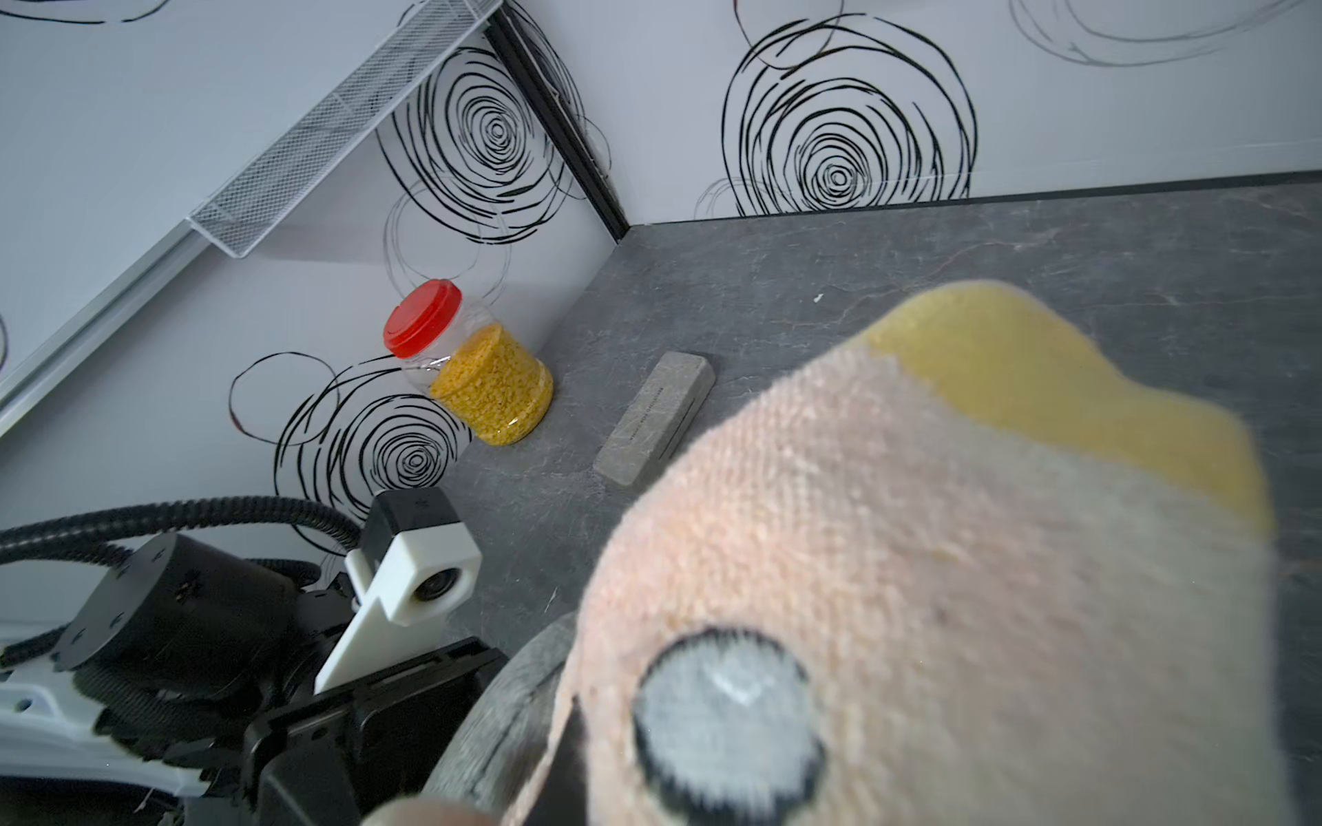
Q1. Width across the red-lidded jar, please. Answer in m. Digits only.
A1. 0.123

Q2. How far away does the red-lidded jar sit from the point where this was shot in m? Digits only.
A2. 0.584

